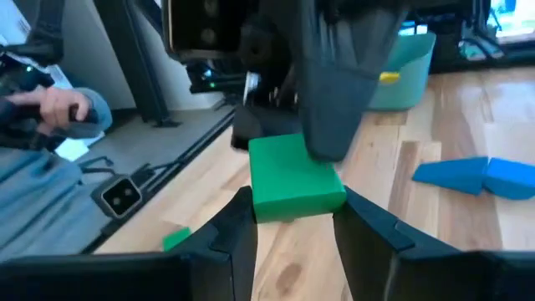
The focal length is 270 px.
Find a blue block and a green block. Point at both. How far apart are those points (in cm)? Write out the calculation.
Blue block: at (457, 175), depth ≈ 26.1 cm
Green block: at (298, 187), depth ≈ 9.0 cm
Difference in the image plane ≈ 17.1 cm
Depth difference = 26.1 - 9.0 = 17.1 cm
Straight-line distance = sqrt(difference in the image plane^2 + depth difference^2) = sqrt(17.1^2 + 17.1^2) = 24.2 cm
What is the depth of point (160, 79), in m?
3.16
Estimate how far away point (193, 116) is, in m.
3.10
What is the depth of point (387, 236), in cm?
6.6
